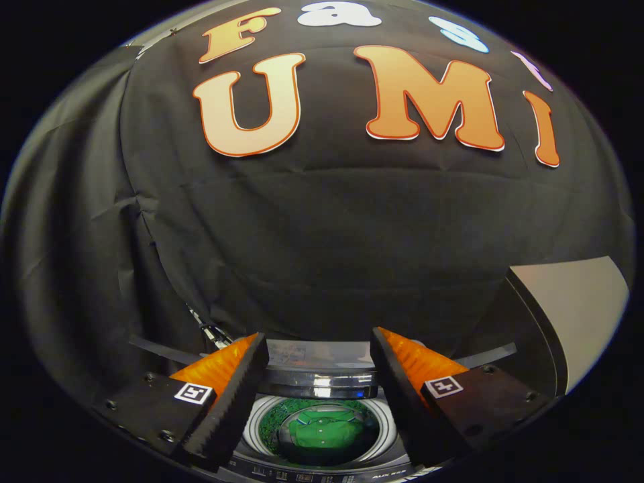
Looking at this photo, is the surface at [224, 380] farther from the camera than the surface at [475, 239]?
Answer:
No.
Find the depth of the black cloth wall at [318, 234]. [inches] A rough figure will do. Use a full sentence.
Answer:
The camera sees the black cloth wall at [318, 234] at a depth of 23 inches.
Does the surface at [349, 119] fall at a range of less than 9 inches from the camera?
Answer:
No.
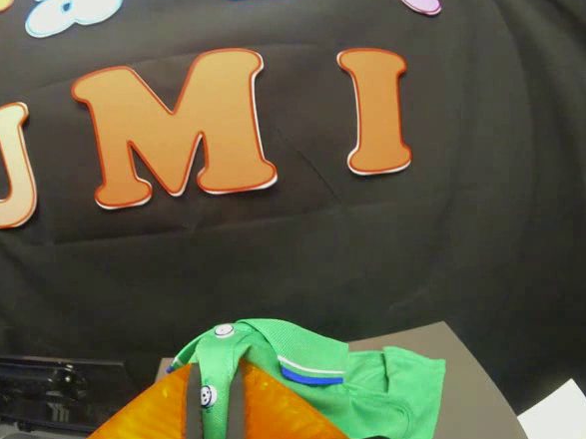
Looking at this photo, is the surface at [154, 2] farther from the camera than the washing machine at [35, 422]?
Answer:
Yes.
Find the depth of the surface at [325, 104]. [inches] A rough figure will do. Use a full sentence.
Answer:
The camera sees the surface at [325, 104] at a depth of 25 inches.
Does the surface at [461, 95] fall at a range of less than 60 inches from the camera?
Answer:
Yes.
